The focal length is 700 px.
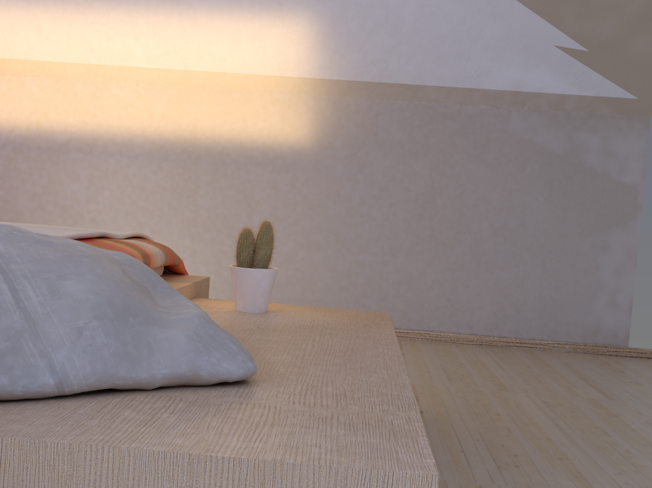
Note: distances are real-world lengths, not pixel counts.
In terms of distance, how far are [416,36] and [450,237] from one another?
102 cm

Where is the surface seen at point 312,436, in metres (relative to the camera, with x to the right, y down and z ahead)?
(-0.02, 0.25, 0.92)

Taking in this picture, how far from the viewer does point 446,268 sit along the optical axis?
145 inches

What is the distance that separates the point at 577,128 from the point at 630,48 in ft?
1.49

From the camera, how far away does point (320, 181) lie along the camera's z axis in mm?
3693

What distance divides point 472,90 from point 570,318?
1.28 m

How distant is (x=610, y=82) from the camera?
11.4 ft

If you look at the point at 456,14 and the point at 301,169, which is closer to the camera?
the point at 456,14

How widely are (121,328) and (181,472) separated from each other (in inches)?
13.3

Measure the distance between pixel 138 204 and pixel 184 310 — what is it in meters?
2.63

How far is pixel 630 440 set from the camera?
209 cm

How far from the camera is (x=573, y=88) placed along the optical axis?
352 cm

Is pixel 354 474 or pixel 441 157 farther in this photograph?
pixel 441 157

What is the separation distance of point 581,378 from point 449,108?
4.94 ft

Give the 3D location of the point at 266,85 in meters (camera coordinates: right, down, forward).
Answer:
(-0.31, -0.82, 3.67)

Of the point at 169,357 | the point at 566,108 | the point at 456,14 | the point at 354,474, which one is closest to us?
the point at 354,474

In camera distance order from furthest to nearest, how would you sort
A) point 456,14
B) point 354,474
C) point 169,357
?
point 456,14
point 169,357
point 354,474

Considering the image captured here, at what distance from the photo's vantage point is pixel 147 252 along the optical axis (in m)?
2.12

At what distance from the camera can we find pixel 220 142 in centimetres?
371

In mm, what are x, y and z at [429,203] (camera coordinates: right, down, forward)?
(539, -212, 3666)

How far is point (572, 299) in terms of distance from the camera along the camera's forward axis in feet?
11.9

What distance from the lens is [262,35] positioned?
3.47 m
